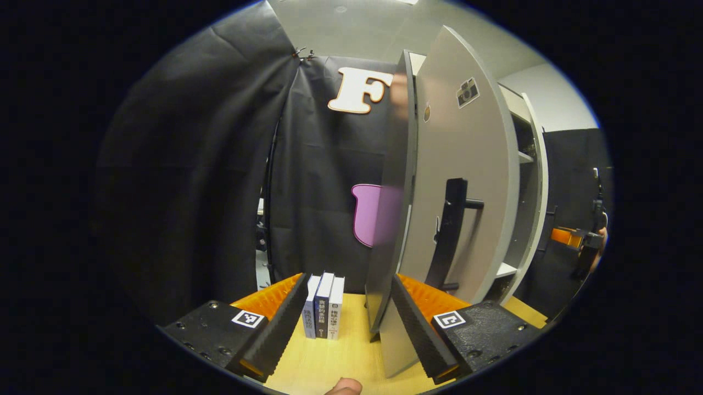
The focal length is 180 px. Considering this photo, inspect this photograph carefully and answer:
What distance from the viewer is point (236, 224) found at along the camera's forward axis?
512 mm

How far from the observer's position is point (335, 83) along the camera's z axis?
2.043 ft

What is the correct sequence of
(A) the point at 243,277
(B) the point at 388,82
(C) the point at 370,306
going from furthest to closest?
(B) the point at 388,82 > (A) the point at 243,277 > (C) the point at 370,306

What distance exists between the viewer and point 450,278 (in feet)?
0.51

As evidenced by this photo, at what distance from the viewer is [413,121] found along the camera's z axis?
12.73 inches

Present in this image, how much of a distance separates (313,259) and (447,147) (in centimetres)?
69.8

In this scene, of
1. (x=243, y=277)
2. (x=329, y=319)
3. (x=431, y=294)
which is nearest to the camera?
(x=431, y=294)

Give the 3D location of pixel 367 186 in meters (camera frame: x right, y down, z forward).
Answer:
(0.067, -0.060, 0.688)

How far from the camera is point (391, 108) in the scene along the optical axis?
0.53m

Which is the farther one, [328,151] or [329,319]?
[328,151]

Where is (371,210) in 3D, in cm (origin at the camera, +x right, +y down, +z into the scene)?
(8.5, 4.9, 69.9)

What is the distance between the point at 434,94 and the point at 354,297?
0.91 metres

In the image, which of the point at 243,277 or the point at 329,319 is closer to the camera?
the point at 329,319

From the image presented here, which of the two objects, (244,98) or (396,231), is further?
(244,98)

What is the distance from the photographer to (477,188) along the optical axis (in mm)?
139

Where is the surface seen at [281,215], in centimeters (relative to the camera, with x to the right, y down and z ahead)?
(-26.8, 6.9, 64.4)

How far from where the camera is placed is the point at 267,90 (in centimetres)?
47.8

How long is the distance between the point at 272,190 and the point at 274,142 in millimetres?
211

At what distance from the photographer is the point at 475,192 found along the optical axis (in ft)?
0.46

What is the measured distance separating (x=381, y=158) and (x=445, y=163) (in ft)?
1.57

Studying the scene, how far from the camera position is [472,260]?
128mm

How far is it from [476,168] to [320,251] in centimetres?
69.0

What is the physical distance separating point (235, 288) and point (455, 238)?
2.460ft
